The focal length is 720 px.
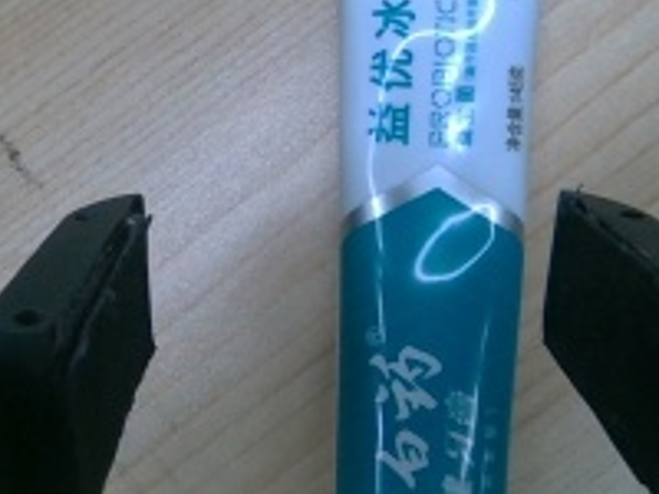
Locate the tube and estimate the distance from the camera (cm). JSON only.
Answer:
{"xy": [436, 255], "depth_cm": 13.6}

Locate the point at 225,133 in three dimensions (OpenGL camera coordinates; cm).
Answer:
(-2.3, 2.5, -15.6)

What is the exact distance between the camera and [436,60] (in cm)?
13.8

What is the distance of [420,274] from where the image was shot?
136 millimetres

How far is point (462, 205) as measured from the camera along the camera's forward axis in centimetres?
13.7

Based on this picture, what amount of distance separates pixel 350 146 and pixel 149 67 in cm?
5.2

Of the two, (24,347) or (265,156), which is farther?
(265,156)

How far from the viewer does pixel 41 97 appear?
158 millimetres

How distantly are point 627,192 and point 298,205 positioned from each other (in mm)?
69

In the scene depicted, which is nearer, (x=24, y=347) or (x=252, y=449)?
(x=24, y=347)

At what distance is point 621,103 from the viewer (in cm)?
15.2

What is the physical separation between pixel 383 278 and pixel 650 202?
0.061 meters

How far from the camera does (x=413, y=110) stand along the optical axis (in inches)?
5.43

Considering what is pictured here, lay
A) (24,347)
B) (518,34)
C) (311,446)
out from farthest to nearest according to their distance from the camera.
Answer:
(311,446), (518,34), (24,347)

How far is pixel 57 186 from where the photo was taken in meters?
0.158

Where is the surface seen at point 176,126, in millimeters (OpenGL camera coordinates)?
(-34, 27, -157)

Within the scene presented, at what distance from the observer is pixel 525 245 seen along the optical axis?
0.507ft

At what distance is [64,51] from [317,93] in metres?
0.059
